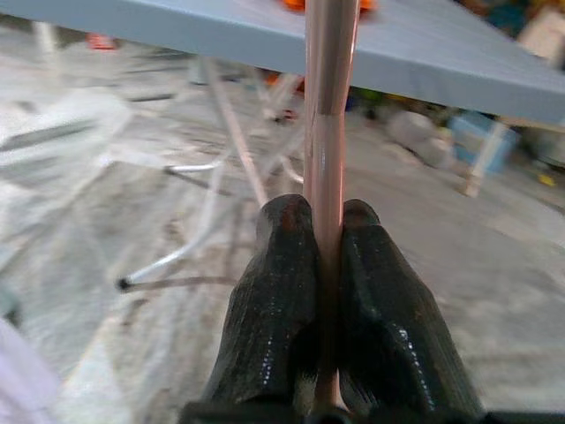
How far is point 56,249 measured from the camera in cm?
99.2

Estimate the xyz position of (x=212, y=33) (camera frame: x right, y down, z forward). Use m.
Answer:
(-0.077, -0.193, 0.397)

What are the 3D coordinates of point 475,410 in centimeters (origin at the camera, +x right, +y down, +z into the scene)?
(3.2, 3.3, 5.9)

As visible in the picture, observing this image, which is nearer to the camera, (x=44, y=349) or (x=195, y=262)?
(x=44, y=349)

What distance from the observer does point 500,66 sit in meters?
0.462

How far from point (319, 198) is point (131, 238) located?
1093mm

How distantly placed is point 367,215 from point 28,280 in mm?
1081

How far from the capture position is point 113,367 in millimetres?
810

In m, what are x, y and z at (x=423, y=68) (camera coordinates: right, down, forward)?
(0.165, -0.164, 0.423)

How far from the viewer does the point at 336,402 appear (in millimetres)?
69

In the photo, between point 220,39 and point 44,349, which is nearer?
point 220,39

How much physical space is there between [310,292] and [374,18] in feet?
1.766

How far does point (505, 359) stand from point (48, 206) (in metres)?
1.404

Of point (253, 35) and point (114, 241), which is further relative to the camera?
point (114, 241)

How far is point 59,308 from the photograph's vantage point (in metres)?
0.880

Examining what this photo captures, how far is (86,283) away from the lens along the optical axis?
93.6 cm

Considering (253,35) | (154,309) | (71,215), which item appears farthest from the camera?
(71,215)

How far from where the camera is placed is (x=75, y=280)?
0.937m

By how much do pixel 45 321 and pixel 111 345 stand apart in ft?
0.566

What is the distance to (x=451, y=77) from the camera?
0.432m

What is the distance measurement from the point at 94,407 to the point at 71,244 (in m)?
0.458

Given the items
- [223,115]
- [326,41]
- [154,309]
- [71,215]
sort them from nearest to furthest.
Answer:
[326,41]
[223,115]
[154,309]
[71,215]

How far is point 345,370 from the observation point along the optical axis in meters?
0.068
